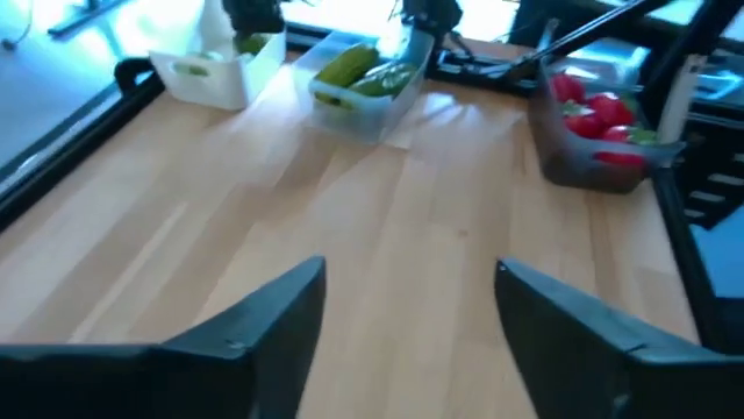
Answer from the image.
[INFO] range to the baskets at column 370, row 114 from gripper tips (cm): 38
